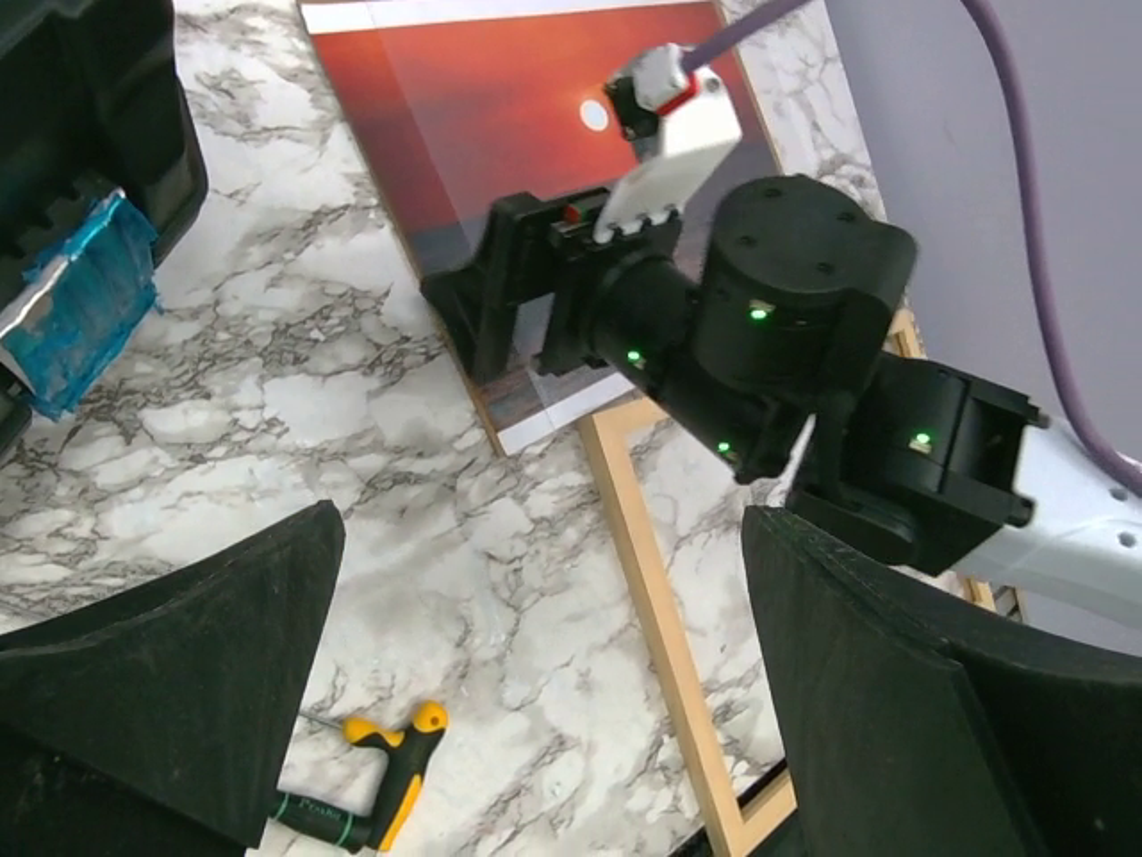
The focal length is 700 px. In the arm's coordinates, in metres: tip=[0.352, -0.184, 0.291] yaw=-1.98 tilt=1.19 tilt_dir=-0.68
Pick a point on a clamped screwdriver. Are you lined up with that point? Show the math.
Clamped screwdriver: pixel (318, 820)
Where the gripper would land if it went straight down: (275, 570)
Error right in the image ≈ 0.030 m
Error up in the image ≈ -0.123 m
Image right, in the arm's axes = (cos(yaw), sin(yaw)) = (cos(-1.98), sin(-1.98)) = (-0.398, -0.917)
Image up, in the arm's axes = (-sin(yaw), cos(yaw)) = (0.917, -0.398)
Move = error right × image right + error up × image up = 0.030 × (-0.398, -0.917) + (-0.123) × (0.917, -0.398) = (-0.125, 0.021) m
Goal = tip + move = (0.352, -0.184) + (-0.125, 0.021) = (0.227, -0.163) m
Length of the move = √((-0.125)² + 0.021²) = 0.127 m
Lined up (within 0.02 m)? 0.127 ≥ 0.02, so no
